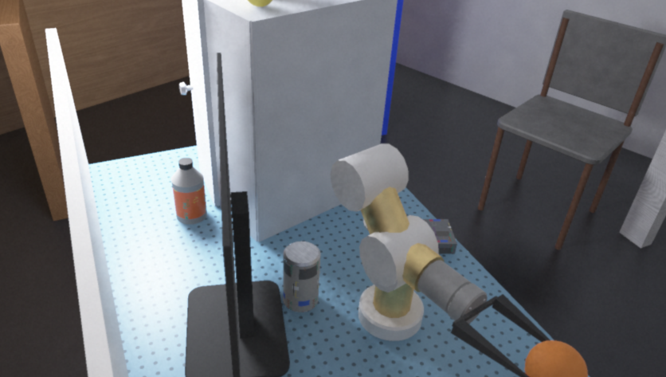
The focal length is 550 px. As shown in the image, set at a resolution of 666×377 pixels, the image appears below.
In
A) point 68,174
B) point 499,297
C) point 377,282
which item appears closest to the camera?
point 68,174

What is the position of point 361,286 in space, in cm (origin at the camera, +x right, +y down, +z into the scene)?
(5.5, 19.2, 107.5)

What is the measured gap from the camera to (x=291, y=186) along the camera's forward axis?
1.152 m

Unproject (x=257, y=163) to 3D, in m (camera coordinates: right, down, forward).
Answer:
(-0.145, -0.048, 1.056)

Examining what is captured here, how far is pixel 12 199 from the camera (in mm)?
2435

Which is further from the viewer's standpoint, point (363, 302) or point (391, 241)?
point (363, 302)

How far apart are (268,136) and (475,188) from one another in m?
1.862

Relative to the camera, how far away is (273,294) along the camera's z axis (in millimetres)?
1032

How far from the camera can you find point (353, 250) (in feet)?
3.809

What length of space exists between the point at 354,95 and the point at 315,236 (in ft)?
1.029

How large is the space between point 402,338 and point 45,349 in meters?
1.375

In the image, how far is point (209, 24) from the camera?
3.301 feet

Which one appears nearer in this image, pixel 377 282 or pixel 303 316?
pixel 377 282

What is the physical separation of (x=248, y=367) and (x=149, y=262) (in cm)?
33.9

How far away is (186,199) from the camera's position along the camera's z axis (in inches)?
45.82

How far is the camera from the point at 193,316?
0.977 metres

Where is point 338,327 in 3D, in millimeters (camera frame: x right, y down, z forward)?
(9, 251, 987)

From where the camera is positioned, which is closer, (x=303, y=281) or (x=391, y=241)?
(x=391, y=241)

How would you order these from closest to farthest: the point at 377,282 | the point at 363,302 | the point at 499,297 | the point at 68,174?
the point at 68,174, the point at 499,297, the point at 377,282, the point at 363,302

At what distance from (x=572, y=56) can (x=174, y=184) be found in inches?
75.82

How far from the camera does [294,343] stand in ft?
3.130

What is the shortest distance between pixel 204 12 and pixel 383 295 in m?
0.605

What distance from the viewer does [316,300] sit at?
3.335 feet
